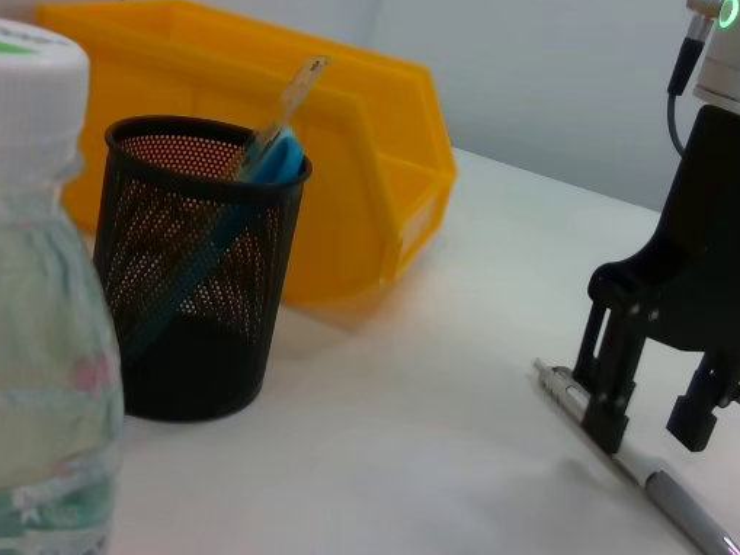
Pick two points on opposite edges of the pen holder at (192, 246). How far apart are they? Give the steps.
True size ≈ 13.0 cm
Opposite edges: (180, 421), (211, 121)
Size in pixels = √((211 − 180)² + (421 − 121)²) = 302 px
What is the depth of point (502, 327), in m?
0.51
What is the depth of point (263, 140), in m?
0.37
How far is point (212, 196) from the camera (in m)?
0.32
